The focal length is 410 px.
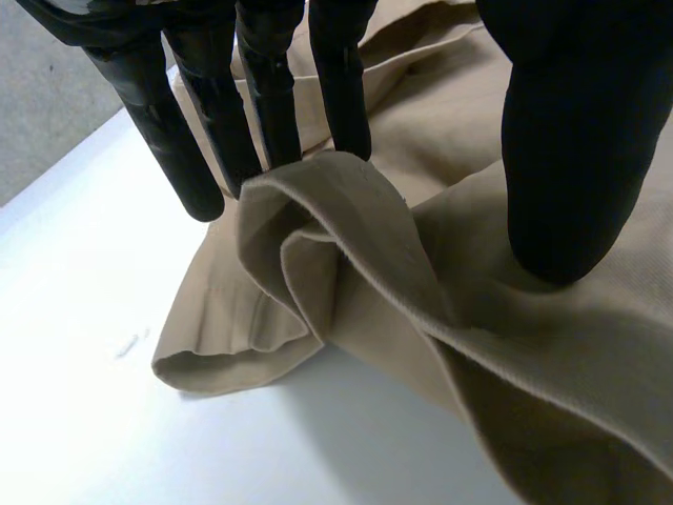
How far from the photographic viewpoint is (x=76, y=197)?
22.48 inches

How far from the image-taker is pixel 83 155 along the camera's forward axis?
63.5 centimetres

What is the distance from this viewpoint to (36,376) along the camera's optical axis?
39.7cm

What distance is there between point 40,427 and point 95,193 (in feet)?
1.056

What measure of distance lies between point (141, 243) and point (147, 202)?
6.8cm

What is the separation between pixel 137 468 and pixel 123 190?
369 millimetres

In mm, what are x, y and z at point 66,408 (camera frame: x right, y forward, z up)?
(-240, 362, -135)

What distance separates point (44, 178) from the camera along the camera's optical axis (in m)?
0.639

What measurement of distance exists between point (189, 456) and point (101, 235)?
1.080 feet

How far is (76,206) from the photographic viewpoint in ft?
1.826

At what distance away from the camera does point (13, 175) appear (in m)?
0.641

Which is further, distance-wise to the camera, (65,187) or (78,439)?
(65,187)

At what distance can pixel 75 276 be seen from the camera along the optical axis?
0.470 metres

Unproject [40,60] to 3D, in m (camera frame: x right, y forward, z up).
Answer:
(-0.442, 0.608, 0.291)

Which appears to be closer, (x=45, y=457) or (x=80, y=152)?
(x=45, y=457)

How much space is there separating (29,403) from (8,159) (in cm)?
44.0

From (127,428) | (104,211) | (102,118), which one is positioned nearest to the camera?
(127,428)

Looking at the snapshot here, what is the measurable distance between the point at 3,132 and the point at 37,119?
48 mm

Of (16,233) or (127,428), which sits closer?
(127,428)

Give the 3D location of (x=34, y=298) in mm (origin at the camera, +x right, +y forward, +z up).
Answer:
(-347, 468, -48)

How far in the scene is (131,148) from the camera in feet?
1.953

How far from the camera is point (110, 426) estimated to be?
33.6cm

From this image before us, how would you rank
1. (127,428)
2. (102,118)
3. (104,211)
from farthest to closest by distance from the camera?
1. (102,118)
2. (104,211)
3. (127,428)
